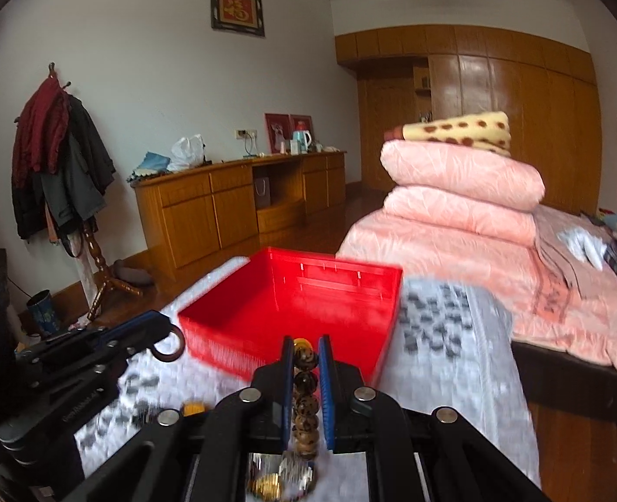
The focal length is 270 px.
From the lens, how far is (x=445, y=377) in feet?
0.86

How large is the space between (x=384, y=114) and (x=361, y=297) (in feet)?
13.27

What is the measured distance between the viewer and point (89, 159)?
1.11 metres

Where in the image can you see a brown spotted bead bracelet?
(305,405)

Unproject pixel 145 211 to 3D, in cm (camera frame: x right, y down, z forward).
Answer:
(-111.4, -29.3, 158.9)

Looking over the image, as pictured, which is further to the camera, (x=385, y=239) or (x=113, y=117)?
(x=113, y=117)

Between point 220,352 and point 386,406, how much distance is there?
25.6 cm

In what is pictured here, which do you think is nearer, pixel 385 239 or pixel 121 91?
pixel 385 239

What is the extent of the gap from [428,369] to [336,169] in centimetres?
280.8

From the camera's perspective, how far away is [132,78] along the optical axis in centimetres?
135.0

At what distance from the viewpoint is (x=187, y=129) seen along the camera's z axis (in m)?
1.87

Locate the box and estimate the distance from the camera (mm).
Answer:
[305,304], 428 mm

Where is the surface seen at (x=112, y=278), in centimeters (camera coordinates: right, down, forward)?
(-119.9, 14.1, 131.1)

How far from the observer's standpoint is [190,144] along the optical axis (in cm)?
158.6

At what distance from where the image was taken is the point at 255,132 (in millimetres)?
2446

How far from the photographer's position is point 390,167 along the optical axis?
3.236 ft

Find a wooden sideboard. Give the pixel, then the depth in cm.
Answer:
(241,204), 192.7 cm

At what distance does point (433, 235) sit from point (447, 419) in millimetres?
907

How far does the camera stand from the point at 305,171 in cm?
246.4
